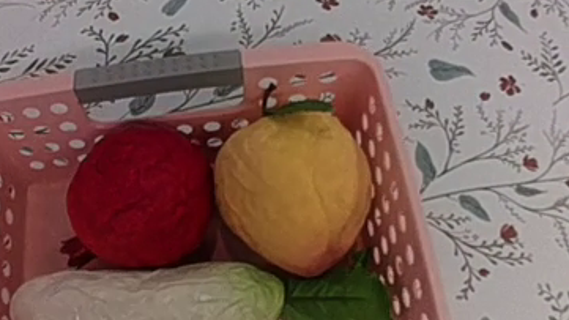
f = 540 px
Filling the blank in 'the yellow fruit located at [293, 189] is to the ___ of the white radish located at [144, 314]', which word makes it false, right or left?
Answer:
Left.
With zero at the image's left edge, would a horizontal ruler reading at the yellow fruit located at [293, 189] exceed one at the white radish located at [144, 314]?
Answer:
Yes.
Rotate this image 180 degrees: would the yellow fruit located at [293, 189] then appear lower than the white radish located at [144, 314]?
Answer:
Yes.
